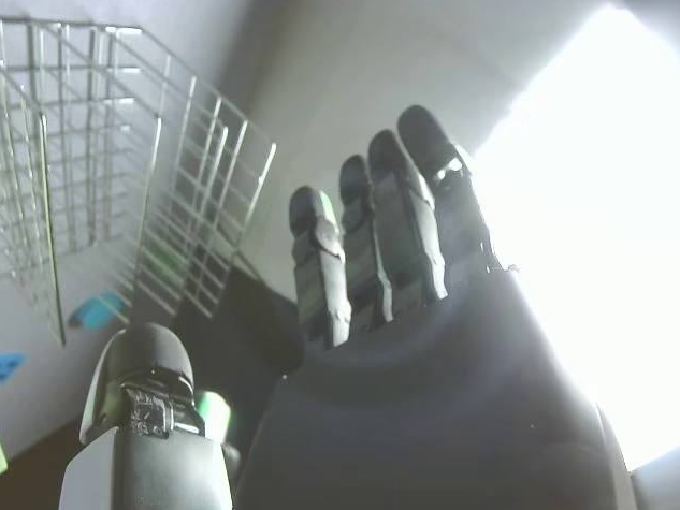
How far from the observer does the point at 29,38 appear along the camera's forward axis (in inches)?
9.01

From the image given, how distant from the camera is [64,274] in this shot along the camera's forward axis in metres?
0.384

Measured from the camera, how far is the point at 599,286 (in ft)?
1.398

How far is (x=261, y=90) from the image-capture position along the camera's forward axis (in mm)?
434

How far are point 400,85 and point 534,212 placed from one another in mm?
217

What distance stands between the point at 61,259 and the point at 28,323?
8.4 centimetres

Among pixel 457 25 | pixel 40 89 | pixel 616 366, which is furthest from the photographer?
pixel 616 366

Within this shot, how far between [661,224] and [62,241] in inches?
25.11

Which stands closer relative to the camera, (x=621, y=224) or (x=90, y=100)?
(x=90, y=100)

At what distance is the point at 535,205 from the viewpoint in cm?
40.5

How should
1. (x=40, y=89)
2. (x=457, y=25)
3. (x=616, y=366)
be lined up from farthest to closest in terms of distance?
1. (x=616, y=366)
2. (x=457, y=25)
3. (x=40, y=89)

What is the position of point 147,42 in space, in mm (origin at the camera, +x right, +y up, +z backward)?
(-155, 172, -293)

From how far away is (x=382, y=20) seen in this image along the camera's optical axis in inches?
14.58

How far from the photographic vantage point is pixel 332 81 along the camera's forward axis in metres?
0.408

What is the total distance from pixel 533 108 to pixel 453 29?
0.384ft

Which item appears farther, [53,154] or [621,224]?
[621,224]

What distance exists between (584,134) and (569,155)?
24mm

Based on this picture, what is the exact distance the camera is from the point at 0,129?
24.4 cm

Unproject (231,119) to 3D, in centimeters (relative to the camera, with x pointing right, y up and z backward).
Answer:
(-12.9, 16.1, -42.9)

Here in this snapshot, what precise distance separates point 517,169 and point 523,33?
0.441 feet

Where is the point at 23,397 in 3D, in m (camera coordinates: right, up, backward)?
(-0.411, -0.185, -0.459)

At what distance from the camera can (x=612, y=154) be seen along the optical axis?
0.358 meters

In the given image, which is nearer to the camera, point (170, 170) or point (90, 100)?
point (90, 100)
